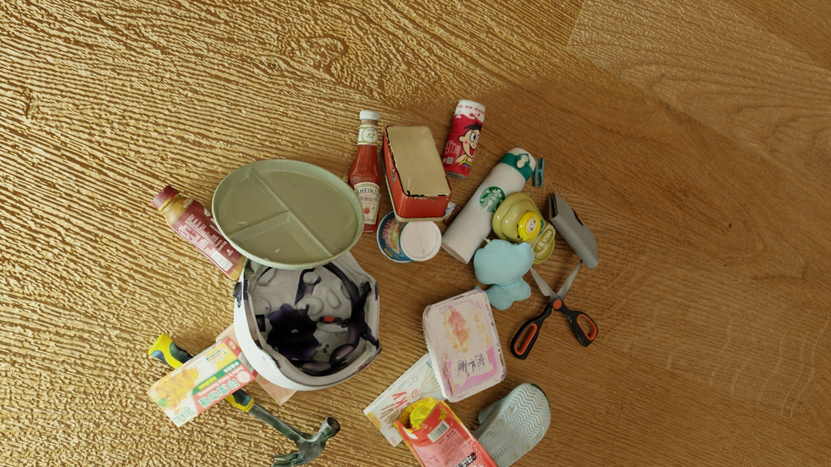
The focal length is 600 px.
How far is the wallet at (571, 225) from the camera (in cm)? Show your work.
Edges: (548, 199), (599, 261)
True span ≈ 15.0 cm
Apparent span = √((599 - 548)² + (261 - 199)²) = 80 px
Distance from the camera = focal length × true span / apparent span = 600 × 15.0 / 80 = 112.5 cm
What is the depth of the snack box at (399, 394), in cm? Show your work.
Edges: (364, 414), (429, 354)
True span ≈ 15.9 cm
Apparent span = √((429 - 364)² + (414 - 354)²) = 88 px
Distance from the camera = focal length × true span / apparent span = 600 × 15.9 / 88 = 108.4 cm
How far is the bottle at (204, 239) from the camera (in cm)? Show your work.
Edges: (158, 193), (244, 265)
True span ≈ 17.5 cm
Apparent span = √((244 - 158)² + (265 - 193)²) = 112 px
Distance from the camera = focal length × true span / apparent span = 600 × 17.5 / 112 = 93.8 cm
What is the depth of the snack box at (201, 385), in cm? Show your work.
Edges: (156, 381), (251, 381)
True span ≈ 14.8 cm
Apparent span = 251 - 156 = 95 px
Distance from the camera = focal length × true span / apparent span = 600 × 14.8 / 95 = 93.5 cm
